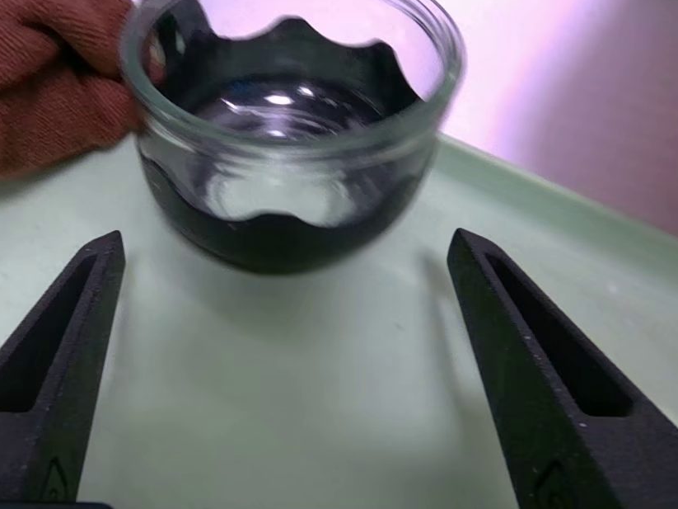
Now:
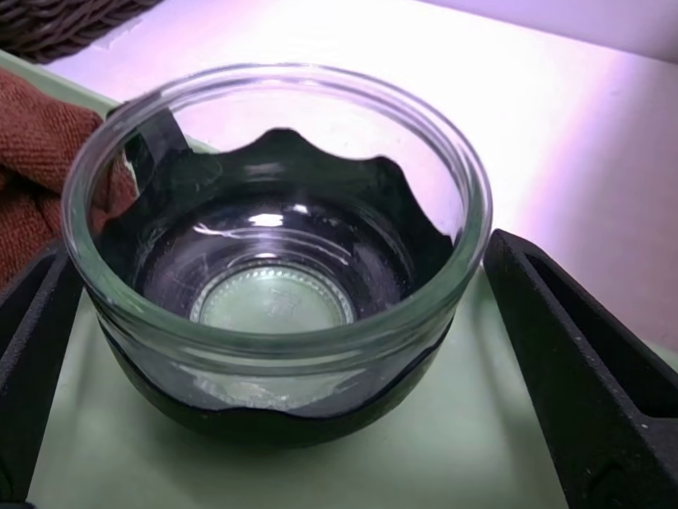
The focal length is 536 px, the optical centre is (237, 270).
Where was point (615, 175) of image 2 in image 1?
[581, 82]
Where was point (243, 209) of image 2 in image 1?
[257, 90]
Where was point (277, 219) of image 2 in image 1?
[285, 101]
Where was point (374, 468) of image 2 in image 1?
[365, 289]
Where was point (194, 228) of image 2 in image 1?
[218, 102]
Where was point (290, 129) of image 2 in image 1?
[299, 17]
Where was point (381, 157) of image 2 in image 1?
[377, 42]
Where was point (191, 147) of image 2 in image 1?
[214, 30]
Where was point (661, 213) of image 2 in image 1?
[617, 113]
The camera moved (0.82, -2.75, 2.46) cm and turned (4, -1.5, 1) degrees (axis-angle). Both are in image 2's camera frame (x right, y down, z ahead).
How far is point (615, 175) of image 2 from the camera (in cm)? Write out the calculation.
Same point in image 1: (581, 82)
Lens distortion: small
Without the rotation = (581, 82) rotated by (-4, 1.5, -1) degrees = (590, 114)
Parallax in y = 114 - 175 = -61 px
Pixels from centre = 114 - 270 = -156 px
Depth = (focal length * move down - pixels from centre * move ahead) / parallax = (536 * (-2.75) - (-156) * 2.46) / (-61) = (-1474 - (-383.76)) / (-61) = -1090.24 / (-61) = 17.9 cm
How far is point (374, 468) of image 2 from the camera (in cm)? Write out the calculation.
Same point in image 1: (365, 289)
Lens distortion: small
Without the rotation = (365, 289) rotated by (-4, 1.5, -1) degrees = (381, 324)
Parallax in y = 324 - 468 = -144 px
Pixels from centre = 324 - 270 = 54 px
Depth = (focal length * move down - pixels from centre * move ahead) / parallax = (536 * (-2.75) - 54 * 2.46) / (-144) = (-1474 - 132.84) / (-144) = -1606.84 / (-144) = 11.2 cm
